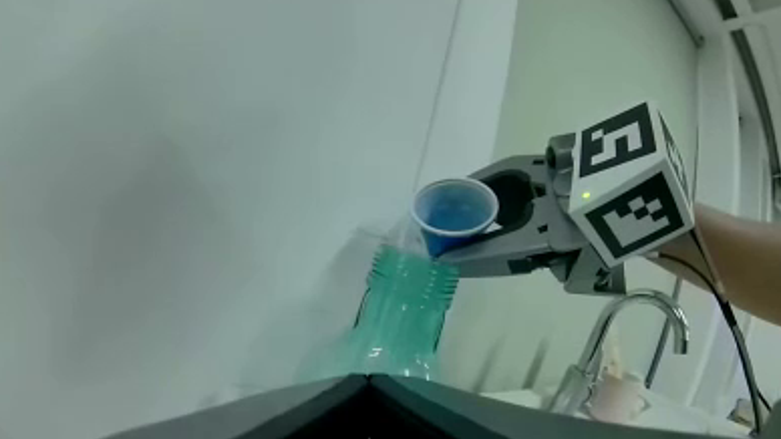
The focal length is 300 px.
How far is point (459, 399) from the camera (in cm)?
8.2
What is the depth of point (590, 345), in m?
0.40
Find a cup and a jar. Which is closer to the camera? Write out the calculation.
Cup: pixel (455, 214), depth ≈ 27.6 cm
Jar: pixel (401, 305), depth ≈ 19.0 cm
Compare the depths: 19.0 < 27.6
Closer to the camera: jar
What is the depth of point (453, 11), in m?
0.34
